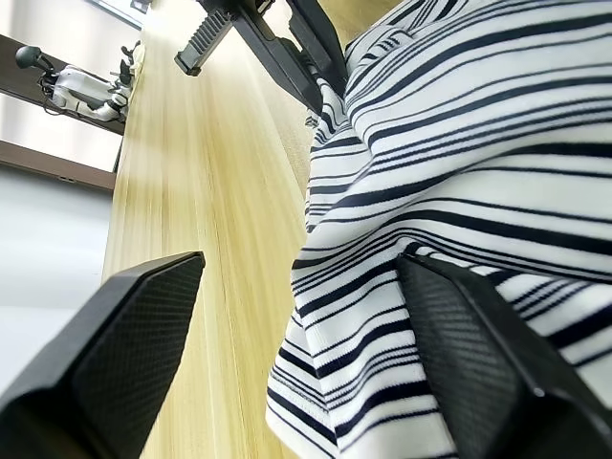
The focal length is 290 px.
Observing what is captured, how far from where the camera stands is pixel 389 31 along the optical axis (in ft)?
0.45

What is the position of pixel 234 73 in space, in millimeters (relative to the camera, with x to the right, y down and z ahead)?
(-91, -216, 364)

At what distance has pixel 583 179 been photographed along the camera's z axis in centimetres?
8.0

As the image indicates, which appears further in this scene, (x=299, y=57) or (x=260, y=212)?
(x=260, y=212)

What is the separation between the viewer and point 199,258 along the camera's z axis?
0.318ft

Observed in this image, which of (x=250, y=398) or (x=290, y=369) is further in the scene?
(x=250, y=398)

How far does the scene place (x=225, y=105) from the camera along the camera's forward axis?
0.36 metres

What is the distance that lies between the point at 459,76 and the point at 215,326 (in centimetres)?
24.2

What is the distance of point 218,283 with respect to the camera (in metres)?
0.27

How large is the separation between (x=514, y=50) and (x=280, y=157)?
0.561 feet

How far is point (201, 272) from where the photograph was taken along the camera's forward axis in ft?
0.32

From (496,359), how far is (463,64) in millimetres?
88

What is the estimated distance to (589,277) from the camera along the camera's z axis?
0.249ft

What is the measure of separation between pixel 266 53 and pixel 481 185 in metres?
0.14

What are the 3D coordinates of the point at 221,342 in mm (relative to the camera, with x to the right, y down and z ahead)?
(-71, 81, 240)

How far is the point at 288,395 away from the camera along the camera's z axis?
12.3 centimetres

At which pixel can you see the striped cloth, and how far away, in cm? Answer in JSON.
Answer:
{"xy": [460, 143], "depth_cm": 8.8}

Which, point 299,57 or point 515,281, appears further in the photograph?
point 299,57
